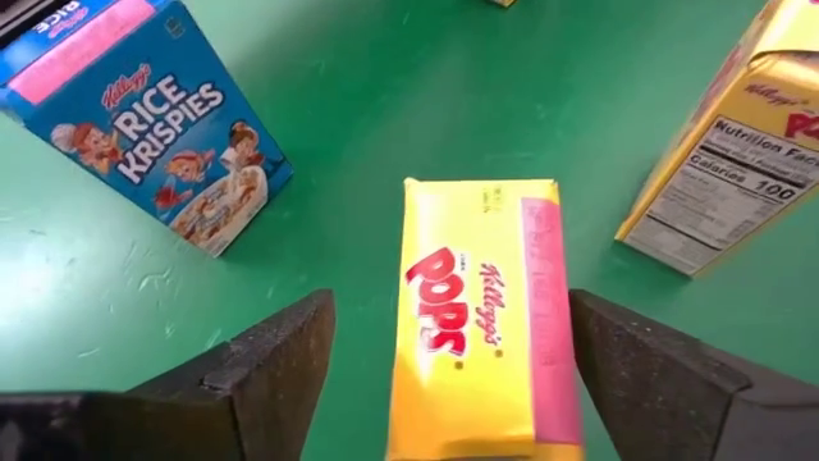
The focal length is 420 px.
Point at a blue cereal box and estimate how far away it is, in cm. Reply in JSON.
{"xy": [118, 87], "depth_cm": 15.7}
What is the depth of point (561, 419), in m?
0.082
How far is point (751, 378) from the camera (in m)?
0.062
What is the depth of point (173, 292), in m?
0.237
